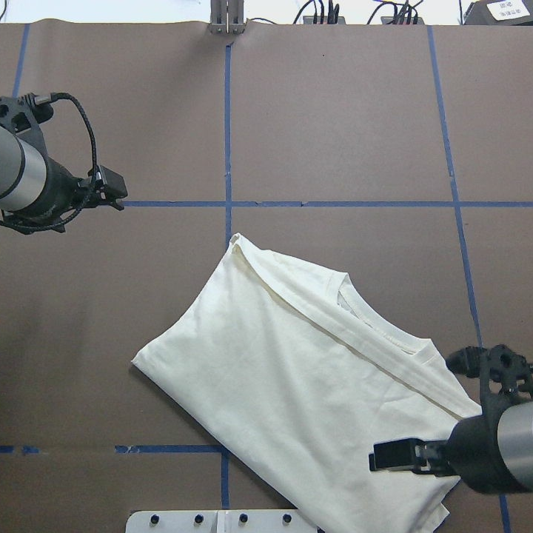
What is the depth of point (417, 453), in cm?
50.2
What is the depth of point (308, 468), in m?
0.730
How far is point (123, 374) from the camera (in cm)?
79.3
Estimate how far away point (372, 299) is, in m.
0.839
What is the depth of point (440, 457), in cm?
51.0
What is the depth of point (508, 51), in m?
1.024
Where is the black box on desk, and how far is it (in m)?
(478, 12), 1.121 m
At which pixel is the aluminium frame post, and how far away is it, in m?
(226, 16), 0.990 m
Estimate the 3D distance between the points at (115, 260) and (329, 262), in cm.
35.6
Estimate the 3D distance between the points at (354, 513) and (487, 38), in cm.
91.9
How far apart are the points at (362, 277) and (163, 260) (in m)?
0.331
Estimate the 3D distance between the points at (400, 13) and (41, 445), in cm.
110.0
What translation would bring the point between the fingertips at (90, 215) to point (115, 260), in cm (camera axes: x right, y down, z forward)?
0.3, 6.2, 13.1
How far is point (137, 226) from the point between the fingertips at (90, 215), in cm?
16.4
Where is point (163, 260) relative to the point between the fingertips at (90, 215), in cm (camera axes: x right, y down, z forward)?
8.2, 6.3, 13.2
